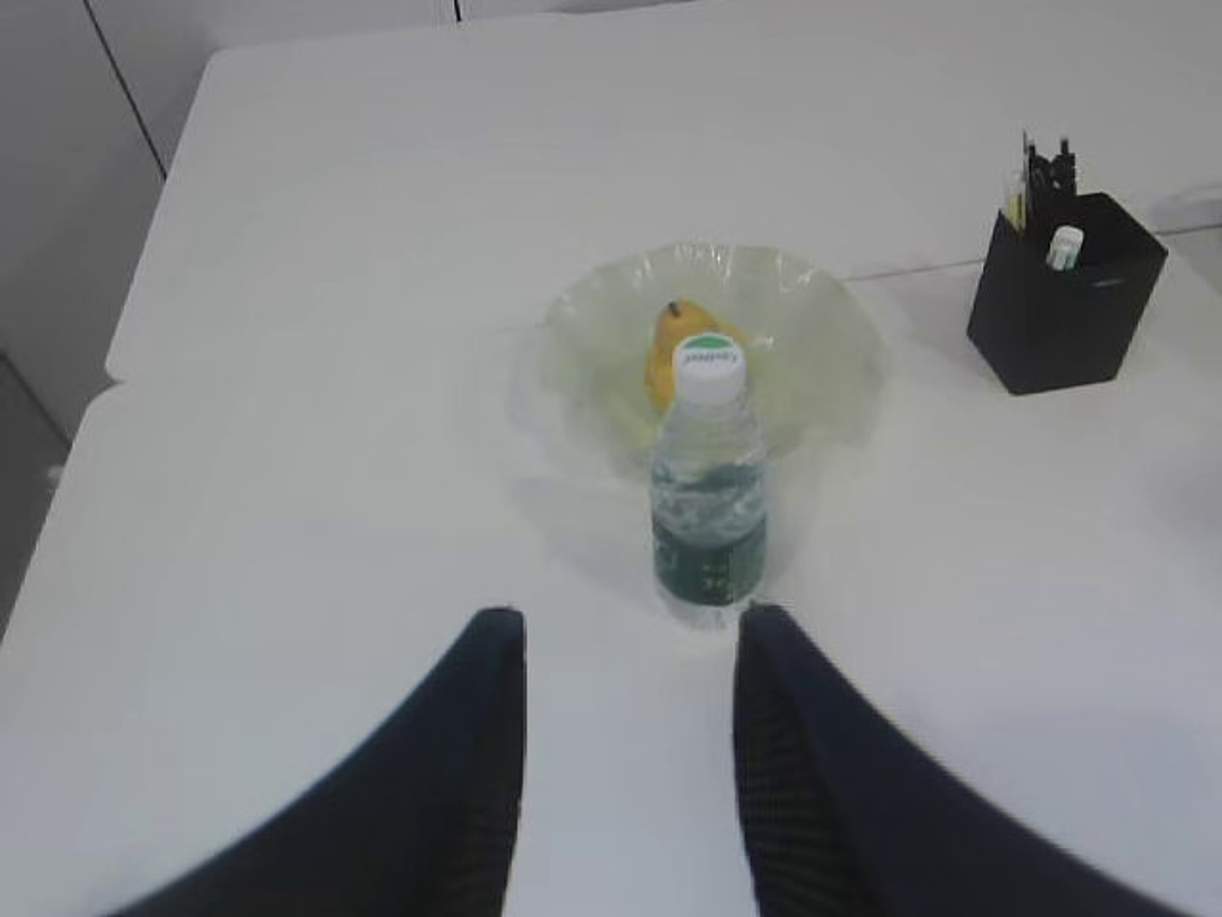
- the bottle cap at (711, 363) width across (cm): 3
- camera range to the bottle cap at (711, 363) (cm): 40
